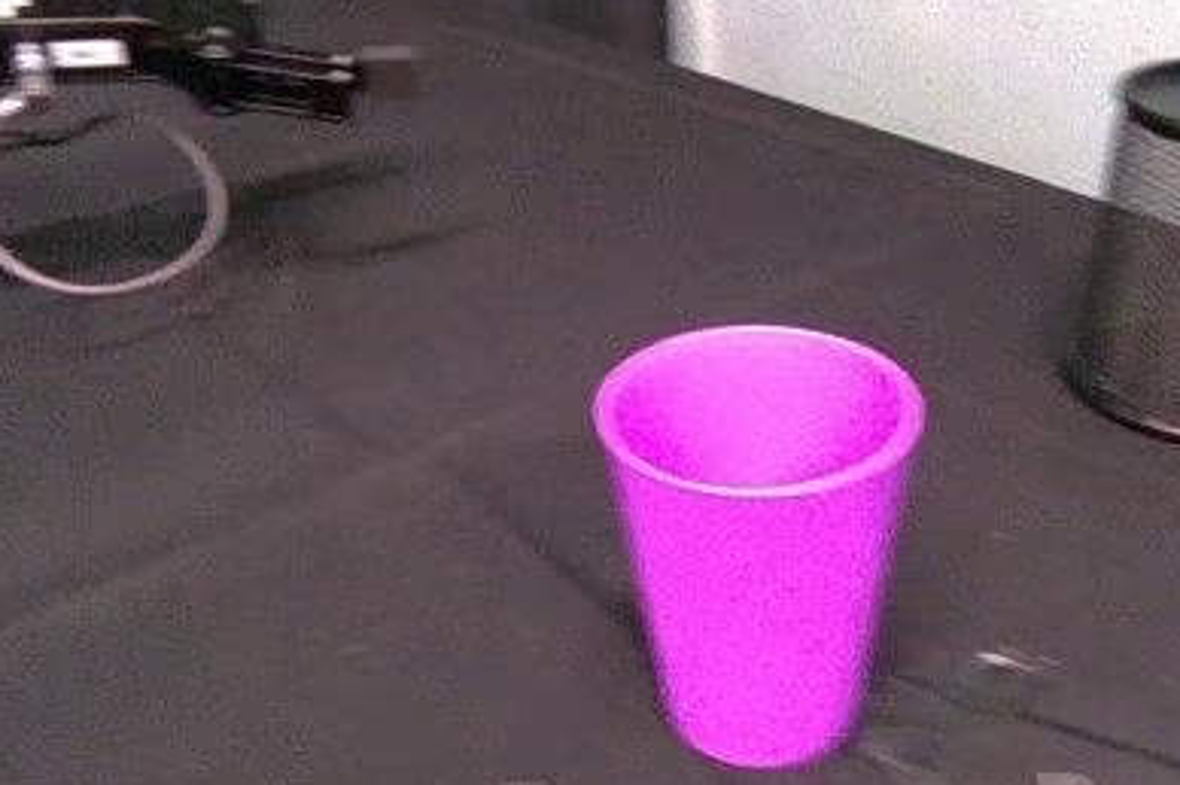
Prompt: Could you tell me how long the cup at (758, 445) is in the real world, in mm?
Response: It measures roughly 95 mm.

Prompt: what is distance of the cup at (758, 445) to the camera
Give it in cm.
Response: Its depth is about 27.6 cm.

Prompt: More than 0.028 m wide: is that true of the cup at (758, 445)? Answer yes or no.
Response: yes

